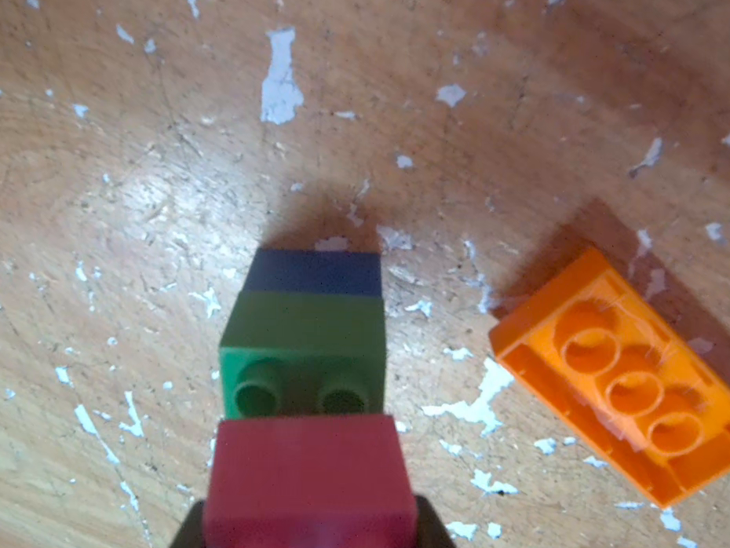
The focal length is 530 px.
Picture a shutter sliding up over the image from the bottom. Which gets covered first: the green studded brick seen at (x=303, y=344) or the magenta brick seen at (x=308, y=520)?
1: the green studded brick 2: the magenta brick
2
If a tape measure were stretched from the blue brick seen at (x=287, y=272) to the orange brick seen at (x=585, y=341), which way would it unroll in the image, right or left?
1: left 2: right
2
With y measured upward from the image's bottom edge, is the y of the magenta brick seen at (x=308, y=520) greater than the y of the blue brick seen at (x=287, y=272)?
1: yes 2: no
2
Would the orange brick seen at (x=585, y=341) lead if the orange brick seen at (x=585, y=341) and the magenta brick seen at (x=308, y=520) got reeled in toward the camera together?
1: yes 2: no
2
If someone wrongly assumed the orange brick seen at (x=585, y=341) and the magenta brick seen at (x=308, y=520) were equally far from the camera, would they underestimate or overestimate how big the orange brick seen at (x=585, y=341) is compared with the magenta brick seen at (x=308, y=520)?
1: overestimate 2: underestimate
2
Which would survive longer if the image were gradually cropped from the left: the orange brick seen at (x=585, y=341) or the blue brick seen at (x=287, y=272)?
1: the orange brick 2: the blue brick
1
